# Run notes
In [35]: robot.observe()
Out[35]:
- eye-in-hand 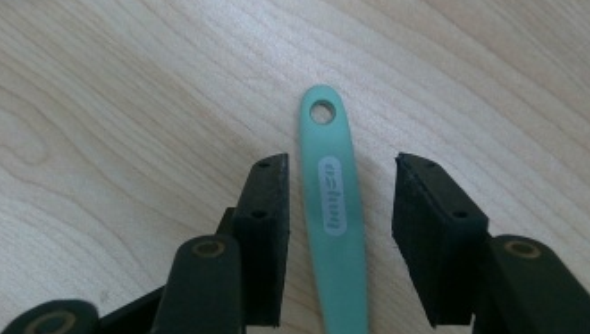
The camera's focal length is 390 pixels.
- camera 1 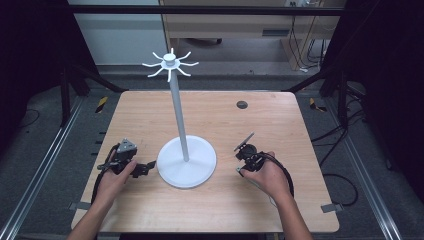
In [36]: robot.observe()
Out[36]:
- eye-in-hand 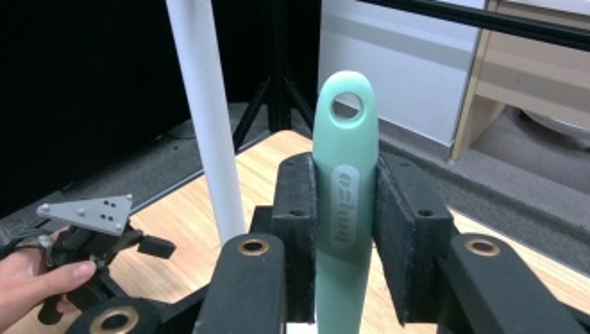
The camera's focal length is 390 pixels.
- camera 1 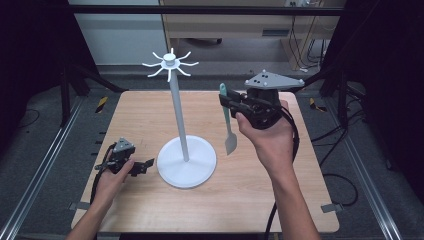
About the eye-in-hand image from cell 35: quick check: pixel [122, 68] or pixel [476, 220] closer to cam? It looks like pixel [476, 220] is nearer.
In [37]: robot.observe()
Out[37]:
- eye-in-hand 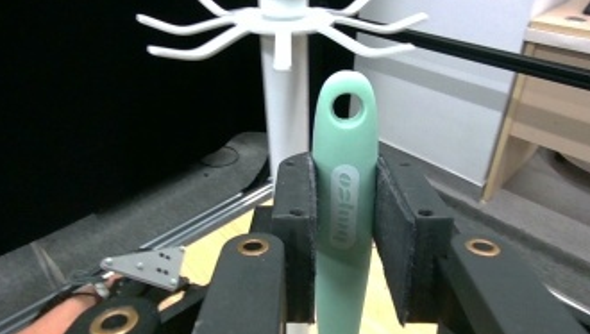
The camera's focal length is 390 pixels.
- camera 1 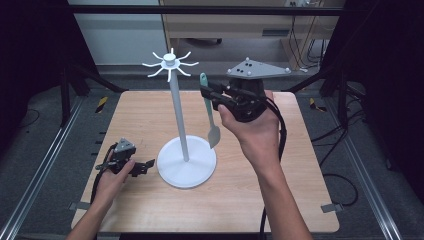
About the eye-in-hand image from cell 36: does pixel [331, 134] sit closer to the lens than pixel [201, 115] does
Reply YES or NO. YES
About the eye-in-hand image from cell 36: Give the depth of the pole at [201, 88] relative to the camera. Its depth is about 181 mm.
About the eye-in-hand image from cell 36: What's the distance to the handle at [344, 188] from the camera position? Somewhere near 103 mm.
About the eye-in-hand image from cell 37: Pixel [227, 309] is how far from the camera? It's roughly 56 mm from the lens.
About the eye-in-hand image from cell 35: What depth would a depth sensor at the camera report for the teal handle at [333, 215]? Looks like 126 mm.
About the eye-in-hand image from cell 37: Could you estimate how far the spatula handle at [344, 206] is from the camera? Close to 108 mm.
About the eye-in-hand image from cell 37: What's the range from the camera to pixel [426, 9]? Close to 1425 mm.
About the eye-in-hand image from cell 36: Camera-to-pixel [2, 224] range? It's roughly 1419 mm from the lens.
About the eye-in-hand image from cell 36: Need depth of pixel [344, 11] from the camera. Roughly 1613 mm from the viewpoint.
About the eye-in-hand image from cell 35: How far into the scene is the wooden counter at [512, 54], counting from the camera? I'd say 126 mm.
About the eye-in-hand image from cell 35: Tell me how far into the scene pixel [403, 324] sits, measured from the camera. Around 131 mm.
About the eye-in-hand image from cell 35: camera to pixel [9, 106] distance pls Roughly 129 mm.
